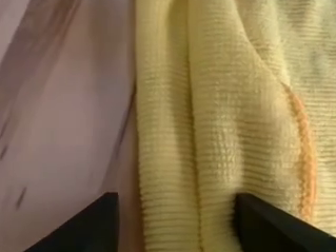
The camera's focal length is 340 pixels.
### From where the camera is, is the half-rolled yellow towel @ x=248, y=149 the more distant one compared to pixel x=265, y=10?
No

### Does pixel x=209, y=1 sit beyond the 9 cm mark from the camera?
Yes

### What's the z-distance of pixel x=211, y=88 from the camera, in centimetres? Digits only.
11.6

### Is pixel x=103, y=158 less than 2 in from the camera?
No

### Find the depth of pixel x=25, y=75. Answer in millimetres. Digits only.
103

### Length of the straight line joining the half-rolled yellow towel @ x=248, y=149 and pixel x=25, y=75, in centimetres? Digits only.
7.3

